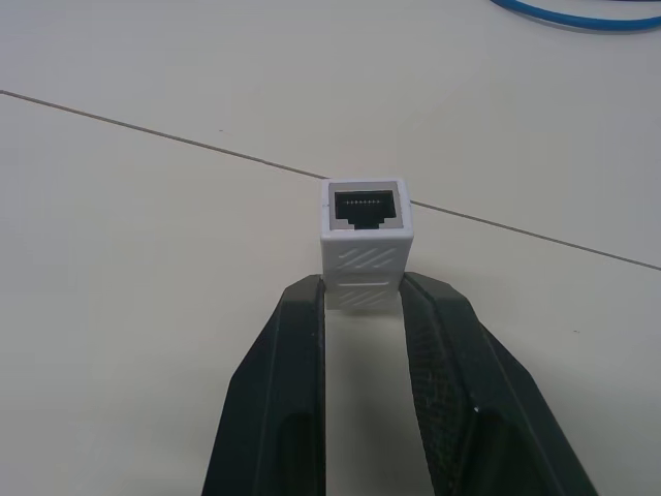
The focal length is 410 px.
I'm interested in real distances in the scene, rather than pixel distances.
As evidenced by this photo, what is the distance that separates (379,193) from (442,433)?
5.2cm

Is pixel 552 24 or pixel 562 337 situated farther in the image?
pixel 552 24

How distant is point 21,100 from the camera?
175mm

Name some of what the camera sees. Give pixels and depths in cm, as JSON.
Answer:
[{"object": "white coupler", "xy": [364, 248], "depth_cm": 9.1}]

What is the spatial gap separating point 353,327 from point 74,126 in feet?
0.468

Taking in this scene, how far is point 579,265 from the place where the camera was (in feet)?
0.426

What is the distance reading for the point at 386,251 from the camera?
9.1cm

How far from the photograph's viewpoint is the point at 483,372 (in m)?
0.062

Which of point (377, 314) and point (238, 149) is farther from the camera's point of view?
point (238, 149)

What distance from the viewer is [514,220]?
13.8 cm

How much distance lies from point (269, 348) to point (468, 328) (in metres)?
0.034

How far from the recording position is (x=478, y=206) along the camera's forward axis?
14.2 cm

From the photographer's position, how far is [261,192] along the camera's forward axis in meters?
0.146

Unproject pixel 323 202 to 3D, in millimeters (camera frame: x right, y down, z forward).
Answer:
(-2, -11, 94)

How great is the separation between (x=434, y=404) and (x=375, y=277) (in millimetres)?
35

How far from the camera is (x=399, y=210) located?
0.092m

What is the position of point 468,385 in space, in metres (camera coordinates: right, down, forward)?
(0.021, 0.020, 0.061)

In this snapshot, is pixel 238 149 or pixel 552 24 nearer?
pixel 238 149
